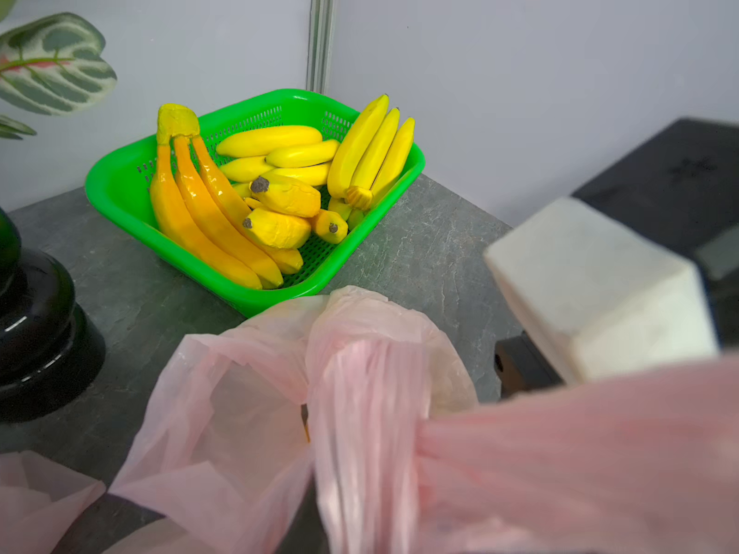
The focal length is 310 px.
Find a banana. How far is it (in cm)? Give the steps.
Pixel: (367, 123)
Edges: (330, 194), (379, 96)
Span in the image = sqrt((379 - 330)^2 + (194 - 96)^2) = 110 px
Real span: about 15.1 cm
Distance from the camera = focal length * real span / span in the image = 310 * 15.1 / 110 = 42.6 cm
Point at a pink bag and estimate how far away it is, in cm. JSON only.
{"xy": [4, 502], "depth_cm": 19.2}
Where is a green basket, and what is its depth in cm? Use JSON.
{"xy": [118, 181], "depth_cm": 32.5}
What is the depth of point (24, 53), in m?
0.169
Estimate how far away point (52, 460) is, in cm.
24.3
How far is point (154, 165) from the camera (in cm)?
35.8
